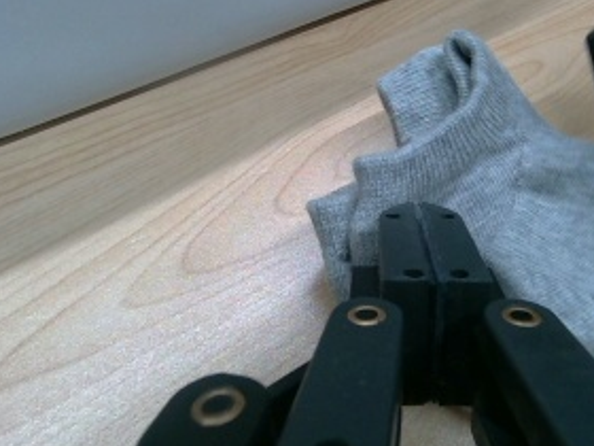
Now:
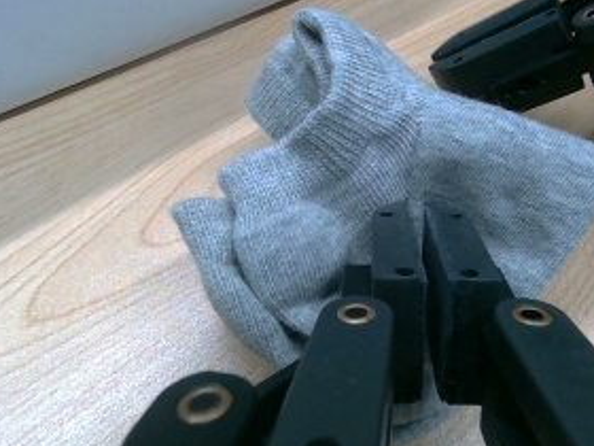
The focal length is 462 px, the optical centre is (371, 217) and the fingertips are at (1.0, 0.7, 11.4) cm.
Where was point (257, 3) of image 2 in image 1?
out of view
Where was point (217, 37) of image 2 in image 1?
[328, 26]
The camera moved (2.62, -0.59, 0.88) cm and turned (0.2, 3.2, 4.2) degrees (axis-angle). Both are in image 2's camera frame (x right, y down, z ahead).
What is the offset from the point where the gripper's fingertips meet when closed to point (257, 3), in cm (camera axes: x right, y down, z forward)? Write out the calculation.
Same point in image 1: out of view, so can't triangulate
Depth: about 18.0 cm
Right of the camera = (x - centre x) * depth / focal length = (257 - 371) * 18.0 / 462 = -4.4 cm
Down from the camera = (y - centre y) * depth / focal length = (3 - 217) * 18.0 / 462 = -8.3 cm
Offset = (right, down, depth) - fingertips = (-4.4, -8.3, 18.0) - (1.0, 0.7, 11.4) = (-5.4, -9.0, 6.6) cm
Between the fingers? no
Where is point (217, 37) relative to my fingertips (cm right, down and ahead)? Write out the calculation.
Same point in image 1: (328, 26)
Lens distortion: small
Corrected for the turn = (328, 26) rotated by (-0.2, -3.2, -4.2) degrees = (288, 31)
Shift in x = 288 - 217 = 71 px
Pixels from centre = 288 - 371 = -83 px
Depth = (focal length * move right - pixels from centre * move ahead) / shift = (462 * 2.62 - (-83) * 0.88) / 71 = (1210.44 - (-73.04)) / 71 = 1283.48 / 71 = 18.1 cm
Right of the camera = (x - centre x) * depth / focal length = (217 - 371) * 18.1 / 462 = -6.0 cm
Down from the camera = (y - centre y) * depth / focal length = (37 - 217) * 18.1 / 462 = -7.1 cm
Offset = (right, down, depth) - fingertips = (-6.0, -7.1, 18.1) - (1.0, 0.7, 11.4) = (-7.0, -7.8, 6.7) cm
Between the fingers? no
